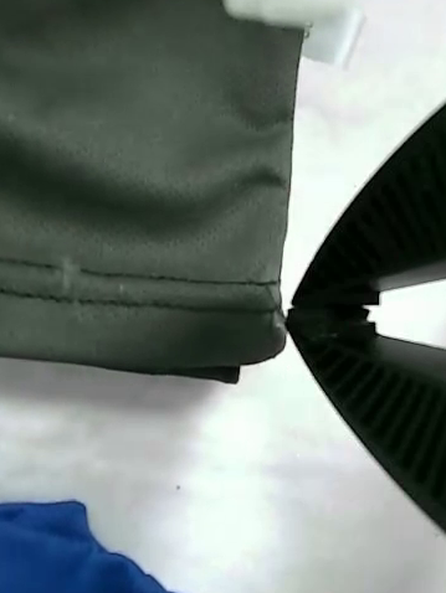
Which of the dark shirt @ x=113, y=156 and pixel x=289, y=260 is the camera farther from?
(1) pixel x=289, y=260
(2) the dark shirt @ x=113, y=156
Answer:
1
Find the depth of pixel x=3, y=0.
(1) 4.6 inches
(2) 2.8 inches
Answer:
1
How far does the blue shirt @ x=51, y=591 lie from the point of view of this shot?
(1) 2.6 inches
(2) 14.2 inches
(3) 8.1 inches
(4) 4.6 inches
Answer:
4
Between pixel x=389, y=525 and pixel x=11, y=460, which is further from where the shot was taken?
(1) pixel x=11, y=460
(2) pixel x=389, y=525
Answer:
2
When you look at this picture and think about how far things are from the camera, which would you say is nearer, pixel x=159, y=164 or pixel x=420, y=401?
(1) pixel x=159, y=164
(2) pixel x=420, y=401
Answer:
2
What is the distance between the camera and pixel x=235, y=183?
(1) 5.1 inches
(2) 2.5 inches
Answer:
1
